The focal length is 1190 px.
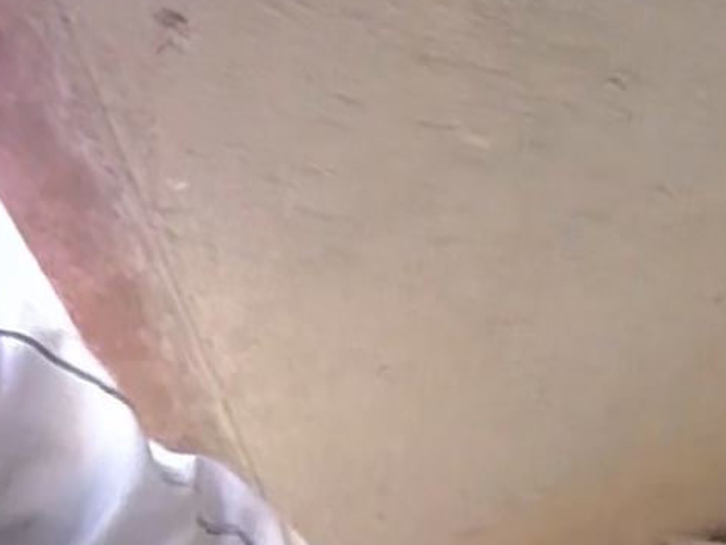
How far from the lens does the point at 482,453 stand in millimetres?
819

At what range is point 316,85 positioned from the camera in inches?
17.85

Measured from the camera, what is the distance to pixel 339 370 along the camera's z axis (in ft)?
2.101

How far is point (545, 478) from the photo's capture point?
93.1cm

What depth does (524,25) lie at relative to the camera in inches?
18.66

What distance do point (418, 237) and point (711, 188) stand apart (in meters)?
0.179

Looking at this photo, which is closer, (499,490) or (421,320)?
(421,320)

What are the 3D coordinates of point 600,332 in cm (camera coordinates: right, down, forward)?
(15.0, 3.8, 74.1)

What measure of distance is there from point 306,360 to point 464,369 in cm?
12.6

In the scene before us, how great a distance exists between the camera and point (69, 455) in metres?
0.390

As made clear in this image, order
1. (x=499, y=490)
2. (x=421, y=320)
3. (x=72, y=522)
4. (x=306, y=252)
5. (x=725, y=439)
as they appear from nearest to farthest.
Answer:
(x=72, y=522) < (x=306, y=252) < (x=421, y=320) < (x=499, y=490) < (x=725, y=439)

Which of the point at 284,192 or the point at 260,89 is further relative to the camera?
the point at 284,192

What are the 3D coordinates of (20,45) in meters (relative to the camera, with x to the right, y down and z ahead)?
(-0.106, -0.071, 0.386)

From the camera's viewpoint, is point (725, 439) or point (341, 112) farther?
point (725, 439)

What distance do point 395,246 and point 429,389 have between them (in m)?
0.161

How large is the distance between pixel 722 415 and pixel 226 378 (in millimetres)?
507

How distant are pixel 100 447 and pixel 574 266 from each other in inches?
13.26

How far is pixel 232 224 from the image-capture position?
502 millimetres

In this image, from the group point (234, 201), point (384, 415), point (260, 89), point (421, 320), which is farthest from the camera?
point (384, 415)

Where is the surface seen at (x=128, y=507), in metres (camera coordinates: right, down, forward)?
(-0.074, 0.075, 0.391)

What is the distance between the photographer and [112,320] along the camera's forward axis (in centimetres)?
52.2

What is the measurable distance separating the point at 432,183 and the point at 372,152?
0.048m

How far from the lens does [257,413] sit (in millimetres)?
634
